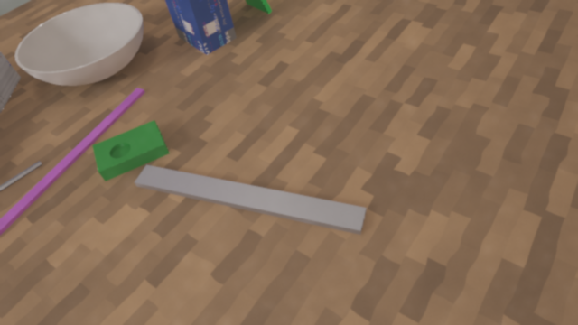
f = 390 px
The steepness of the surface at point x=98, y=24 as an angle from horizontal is 52°.
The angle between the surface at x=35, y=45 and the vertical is 24°.
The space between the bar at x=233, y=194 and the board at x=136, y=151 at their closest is 0.8 centimeters.
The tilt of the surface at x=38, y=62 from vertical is 37°.
